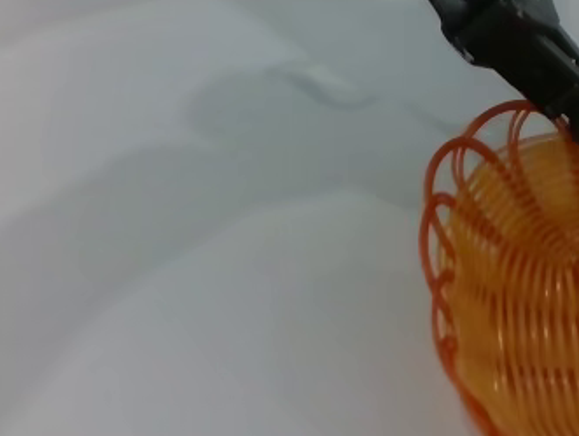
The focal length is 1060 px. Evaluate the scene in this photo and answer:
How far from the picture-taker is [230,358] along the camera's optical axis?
36.0cm

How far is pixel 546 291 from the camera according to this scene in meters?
0.363

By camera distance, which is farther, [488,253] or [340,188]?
[340,188]

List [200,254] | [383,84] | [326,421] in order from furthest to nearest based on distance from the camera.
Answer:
[383,84] → [200,254] → [326,421]

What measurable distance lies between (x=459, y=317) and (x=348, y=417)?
1.84 inches

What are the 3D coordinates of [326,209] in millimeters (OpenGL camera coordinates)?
(14, 3, -416)

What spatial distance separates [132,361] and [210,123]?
0.142 m

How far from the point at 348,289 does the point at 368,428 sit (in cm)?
6.1

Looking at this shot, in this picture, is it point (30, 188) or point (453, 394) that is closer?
point (453, 394)

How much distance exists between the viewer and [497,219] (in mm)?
370

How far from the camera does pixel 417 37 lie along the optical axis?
513mm

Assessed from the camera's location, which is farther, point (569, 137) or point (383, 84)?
point (383, 84)

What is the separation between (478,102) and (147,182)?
14.9 centimetres

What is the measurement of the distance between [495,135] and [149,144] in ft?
0.485

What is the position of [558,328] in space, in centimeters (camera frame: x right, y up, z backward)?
(8.8, -3.6, -35.1)

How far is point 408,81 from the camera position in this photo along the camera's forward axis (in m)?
0.484

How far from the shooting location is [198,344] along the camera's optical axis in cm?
36.5

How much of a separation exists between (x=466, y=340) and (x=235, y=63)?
0.731 feet

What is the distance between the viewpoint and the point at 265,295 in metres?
0.382

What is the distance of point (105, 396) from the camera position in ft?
1.150

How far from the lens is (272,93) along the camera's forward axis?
485 mm

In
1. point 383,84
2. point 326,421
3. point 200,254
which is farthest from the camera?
point 383,84

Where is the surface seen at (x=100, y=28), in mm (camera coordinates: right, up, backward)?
(-99, 98, -546)
